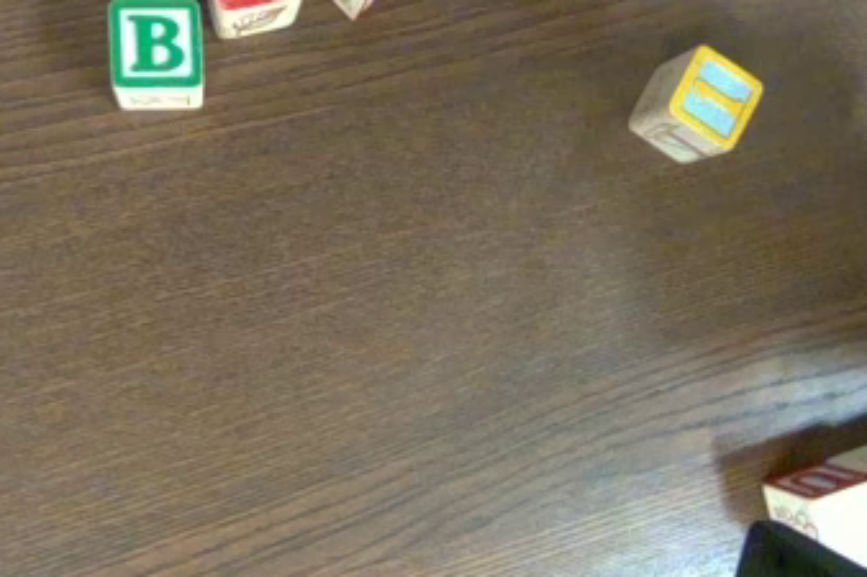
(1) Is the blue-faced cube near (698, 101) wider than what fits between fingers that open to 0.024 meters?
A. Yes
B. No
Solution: A
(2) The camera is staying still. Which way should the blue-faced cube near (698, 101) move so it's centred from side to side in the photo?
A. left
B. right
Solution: A
